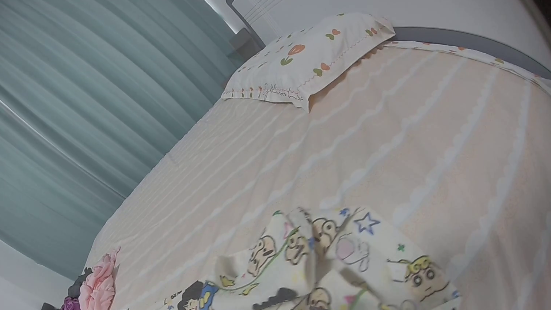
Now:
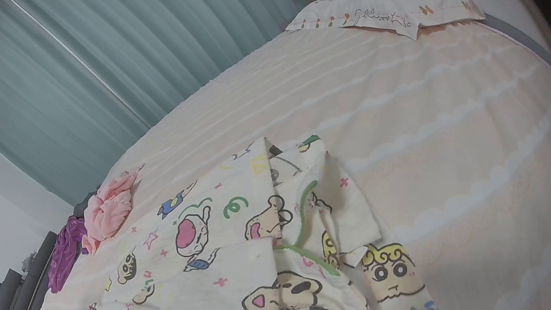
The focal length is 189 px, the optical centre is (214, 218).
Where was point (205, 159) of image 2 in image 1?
[158, 258]
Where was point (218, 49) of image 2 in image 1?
[171, 118]
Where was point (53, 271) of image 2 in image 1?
out of view
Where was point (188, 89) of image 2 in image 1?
[151, 158]
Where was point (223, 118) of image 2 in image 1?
[169, 214]
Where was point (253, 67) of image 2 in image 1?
[194, 148]
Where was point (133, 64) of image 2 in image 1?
[98, 142]
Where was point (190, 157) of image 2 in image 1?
[149, 252]
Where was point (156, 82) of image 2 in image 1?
[122, 156]
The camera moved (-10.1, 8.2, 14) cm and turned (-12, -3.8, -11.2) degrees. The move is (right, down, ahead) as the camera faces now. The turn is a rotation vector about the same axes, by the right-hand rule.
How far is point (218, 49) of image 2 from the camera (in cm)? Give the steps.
Same point in image 1: (171, 118)
Lens distortion: too large to triangulate
Depth ≈ 105.8 cm
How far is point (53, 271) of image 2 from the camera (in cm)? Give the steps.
Same point in image 1: out of view, so can't triangulate
Depth ≈ 54.7 cm
